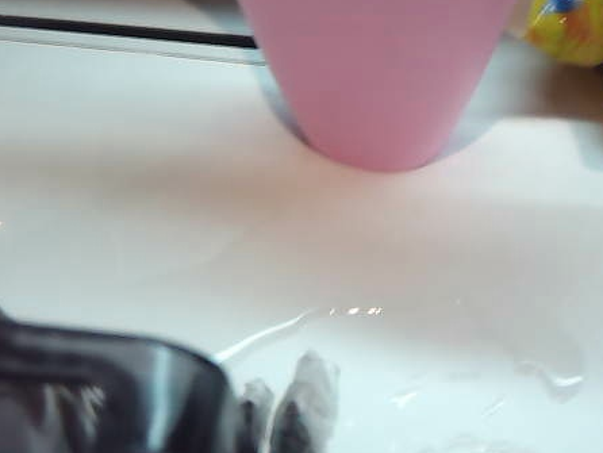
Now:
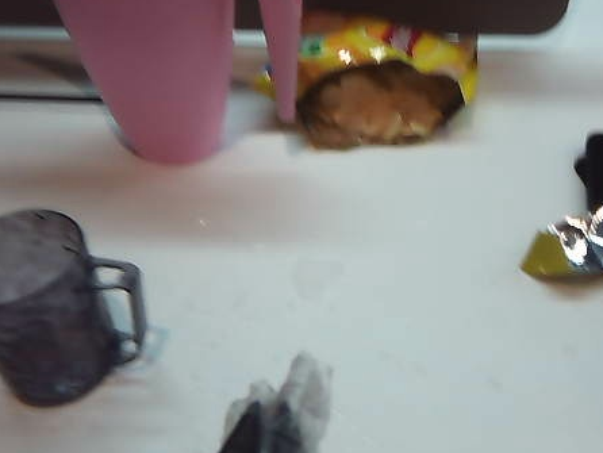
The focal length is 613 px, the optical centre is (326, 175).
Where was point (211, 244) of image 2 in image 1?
[473, 365]
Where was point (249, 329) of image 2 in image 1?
out of view
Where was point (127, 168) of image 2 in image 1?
[296, 172]
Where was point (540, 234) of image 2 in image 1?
out of view
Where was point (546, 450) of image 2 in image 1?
out of view
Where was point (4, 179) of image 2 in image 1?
[98, 176]
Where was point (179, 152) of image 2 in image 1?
[391, 153]
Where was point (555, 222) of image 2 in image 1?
out of view
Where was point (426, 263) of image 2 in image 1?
out of view
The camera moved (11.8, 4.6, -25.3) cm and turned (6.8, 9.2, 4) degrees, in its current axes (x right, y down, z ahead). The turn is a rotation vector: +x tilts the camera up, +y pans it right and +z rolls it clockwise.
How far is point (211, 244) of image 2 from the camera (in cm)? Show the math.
Match in image 1: (473, 365)
Lens distortion: small
Corrected for the turn = (473, 365) rotated by (-6.8, -9.2, -4) degrees = (392, 434)
Shift in y = 434 - 244 = 190 px
Pixels from centre = 434 - 175 = 259 px
Depth = (focal length × move down - pixels from centre × move ahead) / shift = (613 × 4.6 - 259 × (-25.3)) / 190 = (2819.8 - (-6552.7)) / 190 = 9372.5 / 190 = 49.3 cm
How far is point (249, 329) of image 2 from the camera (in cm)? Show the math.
Match in image 1: out of view, so can't triangulate
Depth by eye ≈ 43.0 cm
